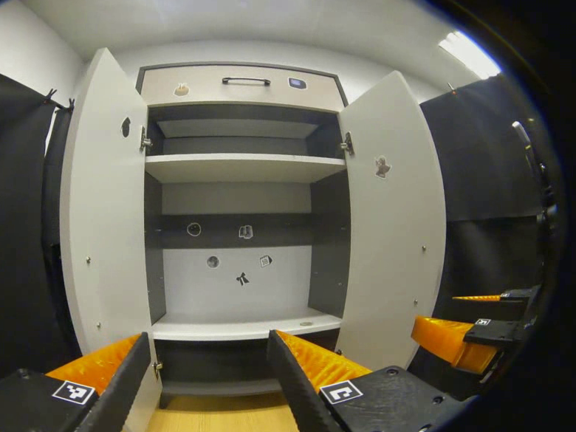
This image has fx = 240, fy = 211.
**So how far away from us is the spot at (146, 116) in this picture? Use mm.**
400 mm

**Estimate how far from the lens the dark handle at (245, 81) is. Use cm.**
45.8 cm

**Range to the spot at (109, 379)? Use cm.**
6.0 cm

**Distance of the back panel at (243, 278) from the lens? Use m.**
0.708 m

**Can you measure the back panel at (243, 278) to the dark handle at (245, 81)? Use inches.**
24.8 in

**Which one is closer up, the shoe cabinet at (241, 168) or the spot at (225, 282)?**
The shoe cabinet at (241, 168)

